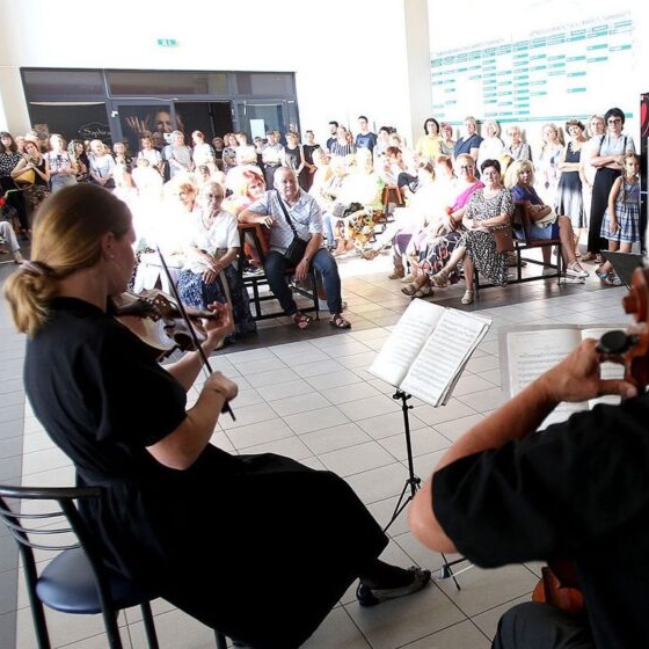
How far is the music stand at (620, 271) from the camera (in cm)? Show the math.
Edge pixels: (603, 256), (644, 257)
Actual span ≈ 15.9 cm
Span in pixels = sqrt((644 - 603)^2 + (257 - 256)^2) = 41 px
Focal length ≈ 690 px
Depth = focal length * actual span / span in pixels = 690 * 15.9 / 41 = 267.6 cm
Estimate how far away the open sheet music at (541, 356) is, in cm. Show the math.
Edge pixels: (502, 375), (624, 374)
Actual span ≈ 31.1 cm
Span in pixels = sqrt((624 - 502)^2 + (375 - 374)^2) = 122 px
Depth = focal length * actual span / span in pixels = 690 * 31.1 / 122 = 175.9 cm
